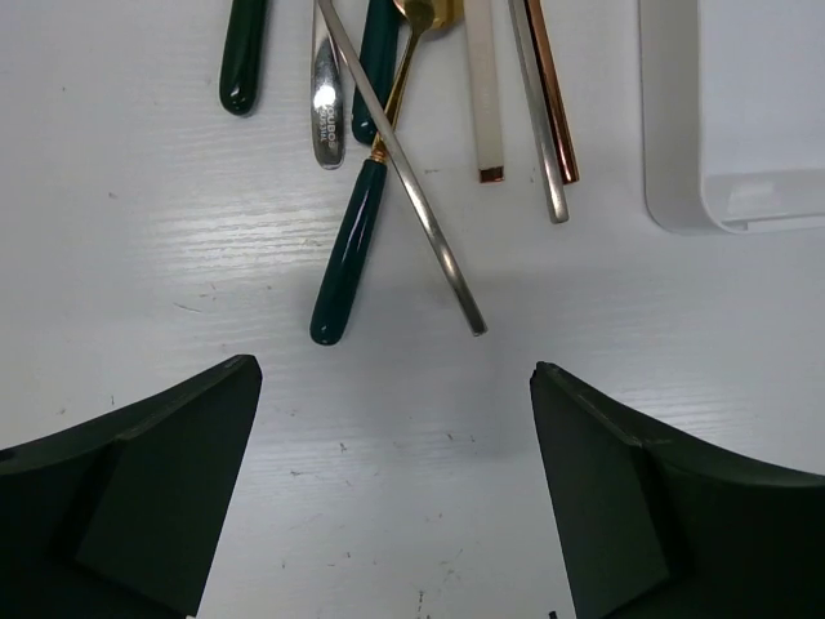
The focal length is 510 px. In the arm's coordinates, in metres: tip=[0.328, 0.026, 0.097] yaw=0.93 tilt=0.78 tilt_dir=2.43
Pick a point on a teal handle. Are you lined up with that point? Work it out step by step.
Teal handle: pixel (339, 286)
Spot straight below the gripper: (386, 331)
Offset right in the image ≈ -0.021 m
Offset up in the image ≈ 0.021 m
Image right, in the arm's axes = (cos(yaw), sin(yaw)) = (cos(0.93), sin(0.93)) = (0.598, 0.802)
Image up, in the arm's axes = (-sin(yaw), cos(yaw)) = (-0.802, 0.598)
Move = offset right · image right + offset up · image up = -0.021 · (0.598, 0.802) + 0.021 · (-0.802, 0.598) = (-0.029, -0.004) m
Goal = tip + move = (0.328, 0.026) + (-0.029, -0.004) = (0.299, 0.022) m
Distance to move = √((-0.029)² + (-0.004)²) = 0.029 m
Lined up (within 0.02 m)? 0.029 ≥ 0.02, so no
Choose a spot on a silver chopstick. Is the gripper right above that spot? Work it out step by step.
Silver chopstick: pixel (400, 160)
Spot straight below the gripper: (386, 331)
Offset right in the image ≈ 0.004 m
Offset up in the image ≈ 0.074 m
Image right, in the arm's axes = (cos(yaw), sin(yaw)) = (cos(0.93), sin(0.93)) = (0.598, 0.802)
Image up, in the arm's axes = (-sin(yaw), cos(yaw)) = (-0.802, 0.598)
Move = offset right · image right + offset up · image up = 0.004 · (0.598, 0.802) + 0.074 · (-0.802, 0.598) = (-0.057, 0.047) m
Goal = tip + move = (0.328, 0.026) + (-0.057, 0.047) = (0.271, 0.073) m
Distance to move = √((-0.057)² + 0.047²) = 0.074 m
Lined up (within 0.02 m)? 0.074 ≥ 0.02, so no
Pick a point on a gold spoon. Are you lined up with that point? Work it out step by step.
Gold spoon: pixel (365, 212)
Spot straight below the gripper: (386, 331)
Offset right in the image ≈ -0.010 m
Offset up in the image ≈ 0.052 m
Image right, in the arm's axes = (cos(yaw), sin(yaw)) = (cos(0.93), sin(0.93)) = (0.598, 0.802)
Image up, in the arm's axes = (-sin(yaw), cos(yaw)) = (-0.802, 0.598)
Move = offset right · image right + offset up · image up = -0.010 · (0.598, 0.802) + 0.052 · (-0.802, 0.598) = (-0.048, 0.023) m
Goal = tip + move = (0.328, 0.026) + (-0.048, 0.023) = (0.280, 0.049) m
Distance to move = √((-0.048)² + 0.023²) = 0.053 m
Lined up (within 0.02 m)? 0.053 ≥ 0.02, so no
